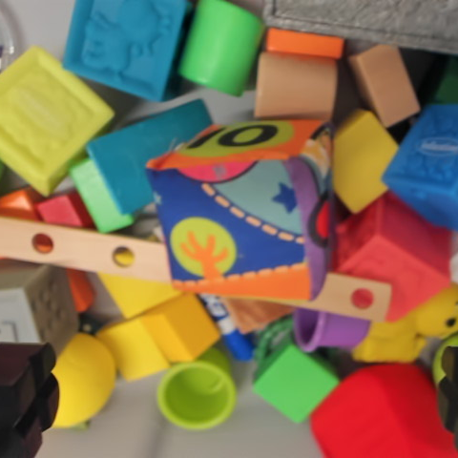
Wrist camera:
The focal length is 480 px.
real distance the red block @ column 387, row 243 to the yellow block @ column 365, row 148 (mm): 58
the fabric cube @ column 240, row 195 - width (mm): 82
less depth (the yellow block @ column 365, row 148 vs the fabric cube @ column 240, row 195): fabric cube
the red block @ column 387, row 243 z distance from camera (mm): 279
